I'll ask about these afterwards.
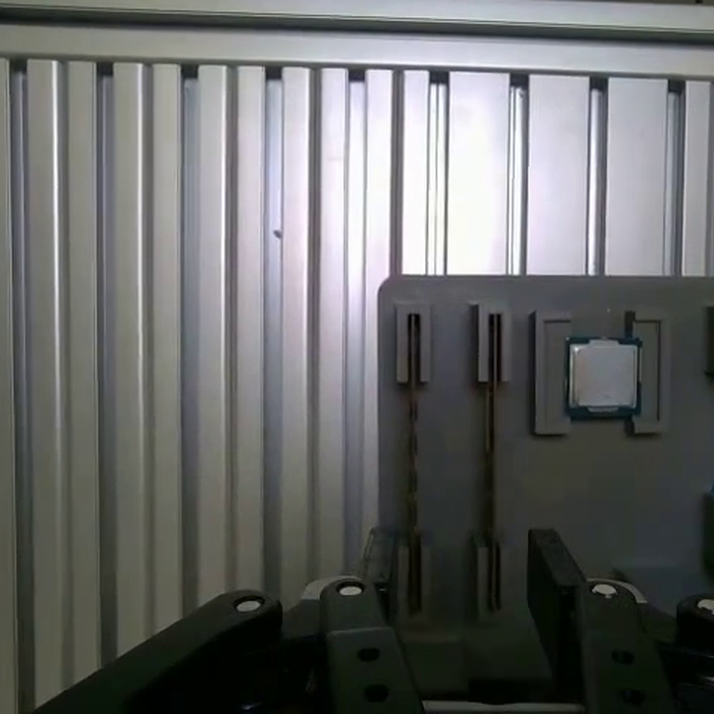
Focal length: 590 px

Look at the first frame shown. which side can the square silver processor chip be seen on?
right
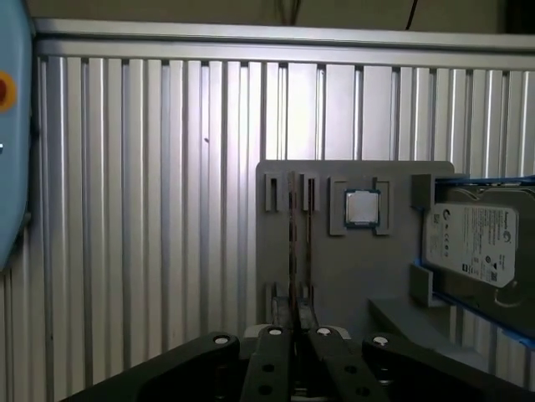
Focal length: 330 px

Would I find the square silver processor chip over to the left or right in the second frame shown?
right
